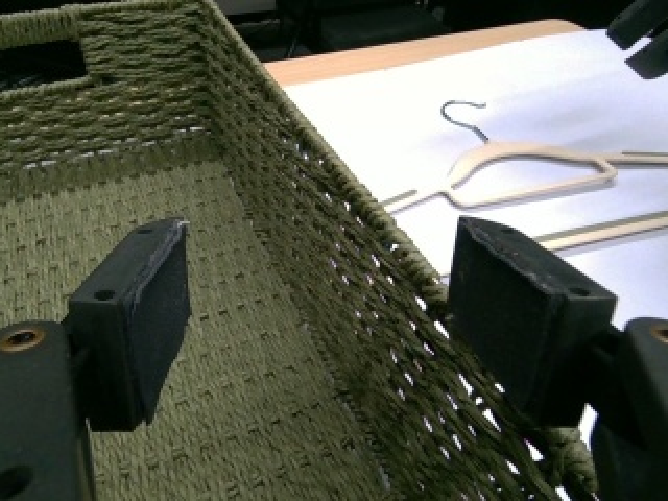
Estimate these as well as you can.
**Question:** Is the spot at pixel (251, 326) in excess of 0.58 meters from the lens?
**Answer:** No

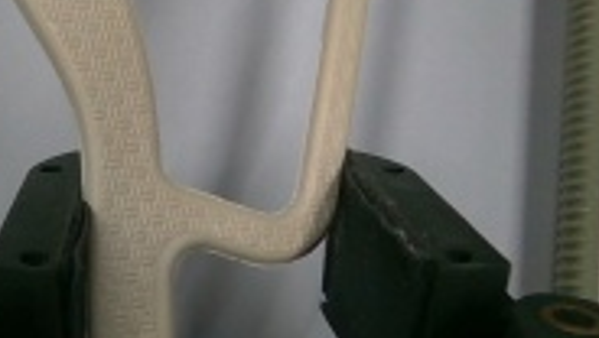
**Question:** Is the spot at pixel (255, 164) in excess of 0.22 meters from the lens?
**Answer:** No

